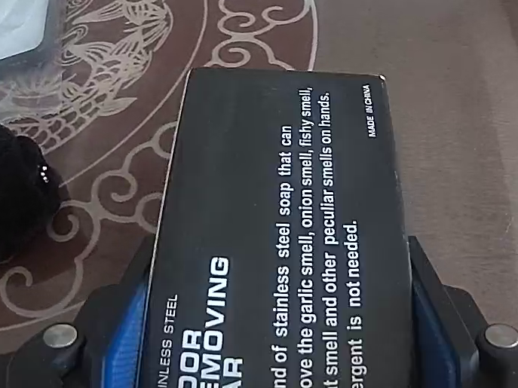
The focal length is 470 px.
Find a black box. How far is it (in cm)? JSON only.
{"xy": [279, 345], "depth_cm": 8.3}
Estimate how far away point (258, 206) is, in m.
0.103
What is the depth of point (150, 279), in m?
0.091
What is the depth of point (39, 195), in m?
0.146
